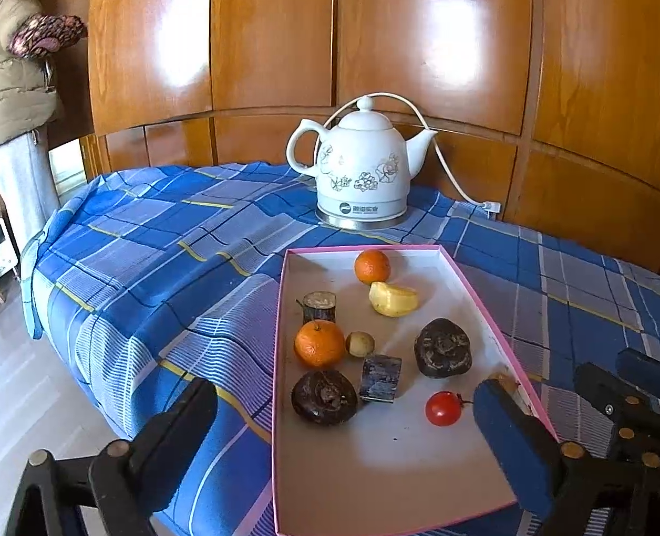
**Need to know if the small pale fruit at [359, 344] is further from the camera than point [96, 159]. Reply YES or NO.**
NO

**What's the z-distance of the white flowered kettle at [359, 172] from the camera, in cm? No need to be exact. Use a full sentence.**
The camera is separated from the white flowered kettle at [359, 172] by 44 cm.

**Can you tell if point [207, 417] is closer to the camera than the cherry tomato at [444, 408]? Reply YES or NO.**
YES

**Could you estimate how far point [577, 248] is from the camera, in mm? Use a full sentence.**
From where the picture was taken, point [577, 248] is about 453 mm away.

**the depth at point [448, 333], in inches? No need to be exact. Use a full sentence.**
In this image, the depth of point [448, 333] is roughly 10 in.

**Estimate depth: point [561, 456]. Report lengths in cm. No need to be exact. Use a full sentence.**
The range from the camera to point [561, 456] is 5 cm.

